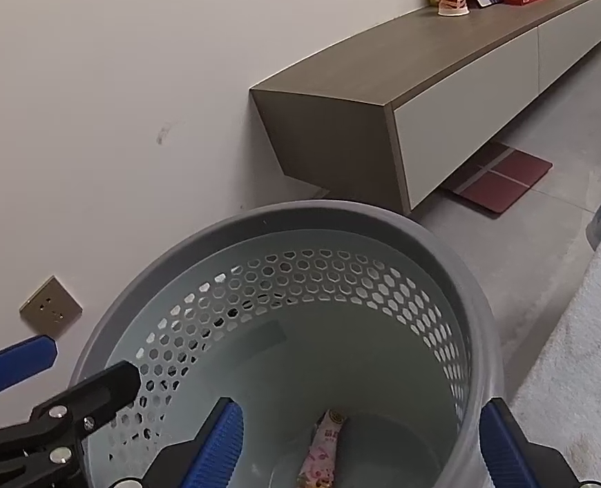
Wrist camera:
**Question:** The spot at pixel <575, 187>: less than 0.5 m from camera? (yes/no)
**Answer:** no

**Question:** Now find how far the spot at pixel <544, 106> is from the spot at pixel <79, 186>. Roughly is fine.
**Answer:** 1.29 m

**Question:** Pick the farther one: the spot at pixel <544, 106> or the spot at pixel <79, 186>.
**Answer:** My answer is the spot at pixel <544, 106>.

